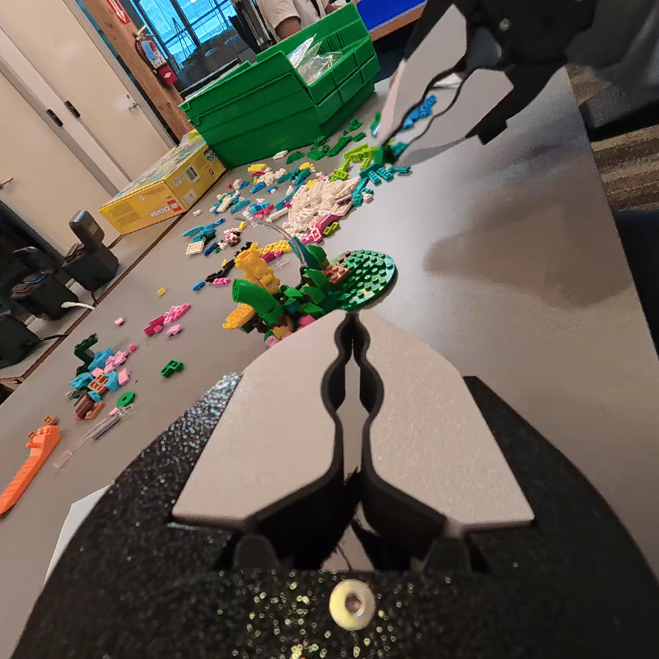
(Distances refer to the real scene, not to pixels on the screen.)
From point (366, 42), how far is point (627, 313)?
2.187 ft

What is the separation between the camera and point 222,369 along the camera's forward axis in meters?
0.288

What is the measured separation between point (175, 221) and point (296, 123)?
0.265 meters

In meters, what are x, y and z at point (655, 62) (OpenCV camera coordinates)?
(0.251, -0.204, 0.285)

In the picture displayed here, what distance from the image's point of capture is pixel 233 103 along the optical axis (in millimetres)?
643

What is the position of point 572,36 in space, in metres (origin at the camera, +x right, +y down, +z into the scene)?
(0.152, -0.181, 0.233)

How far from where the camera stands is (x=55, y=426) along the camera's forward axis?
32.4 centimetres

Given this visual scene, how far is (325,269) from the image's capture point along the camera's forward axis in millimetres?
298

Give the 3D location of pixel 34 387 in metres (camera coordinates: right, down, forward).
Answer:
(-0.319, 0.065, 0.428)

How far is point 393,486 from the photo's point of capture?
6.7cm

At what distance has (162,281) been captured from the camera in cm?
48.7

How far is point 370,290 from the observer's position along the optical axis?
0.267 meters

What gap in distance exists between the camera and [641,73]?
0.971 feet

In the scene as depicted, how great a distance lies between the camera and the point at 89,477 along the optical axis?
0.267m

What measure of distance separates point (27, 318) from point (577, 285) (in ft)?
2.571
